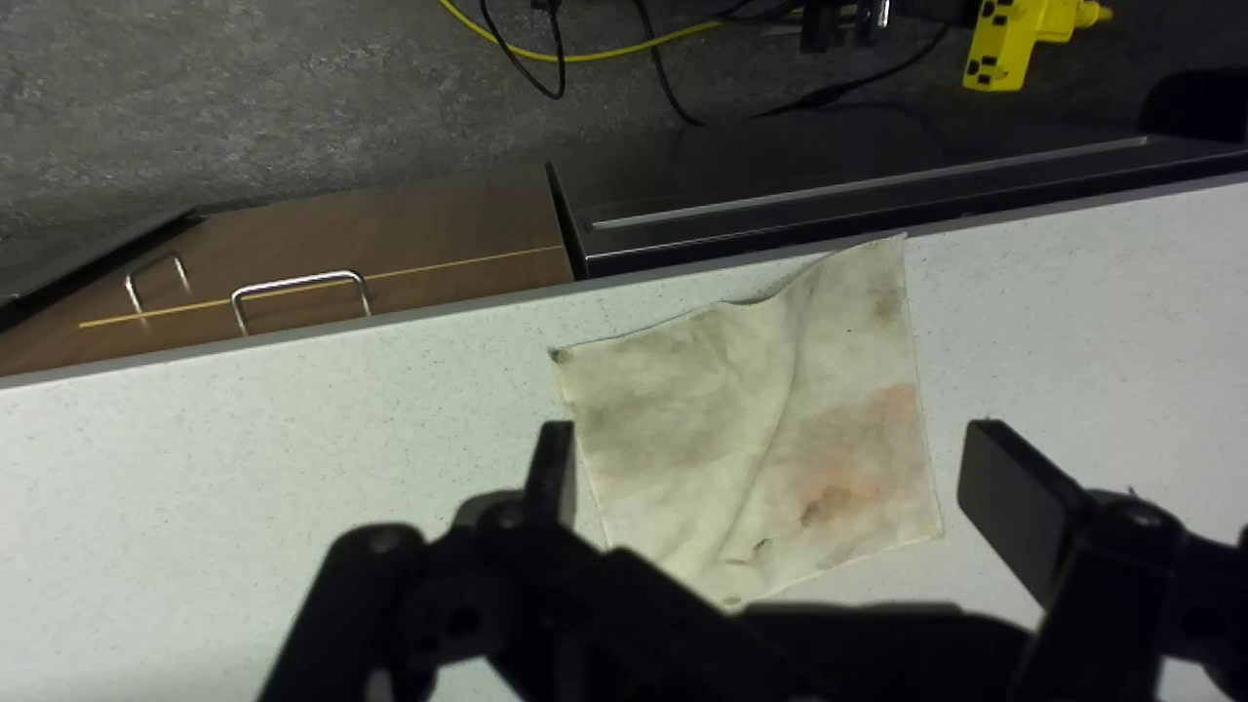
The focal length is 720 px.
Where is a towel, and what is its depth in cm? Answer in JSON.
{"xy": [752, 442], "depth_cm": 57.8}
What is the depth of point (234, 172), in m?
1.302
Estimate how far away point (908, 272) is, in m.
0.538
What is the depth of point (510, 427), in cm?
54.9
